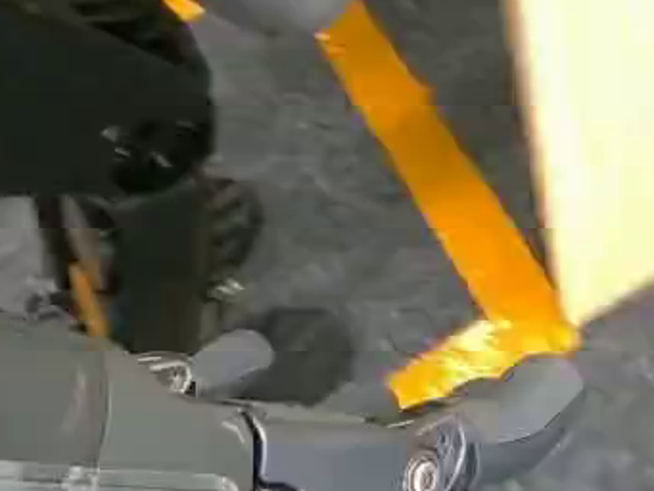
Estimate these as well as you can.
Can you tell how far the surface at (336, 305) is from the camera? No need to be exact. Say it as you would aloud.
Answer:
Seven hundred forty-two millimetres.
Can you tell how far the surface at (536, 328) is from the camera? No need to be exact. Say it as you would aloud.
Answer:
Six hundred eighty-eight millimetres.
Can you tell how far the surface at (587, 110) is from the camera? No need to be exact. Say it as you would aloud.
Answer:
Three hundred ninety-six millimetres.
Can you tell how far the surface at (628, 380) is from the camera? No need to be exact. Say it as you would aloud.
Answer:
Six hundred forty-eight millimetres.
Can you tell how far the surface at (445, 114) is from the camera? No need to be exact. Say it as you would aloud.
Answer:
Seven hundred ninety-three millimetres.
Can you tell how far the surface at (455, 60) is from the camera? No need to be exact. Say it as you would aloud.
Answer:
Eight hundred fifteen millimetres.
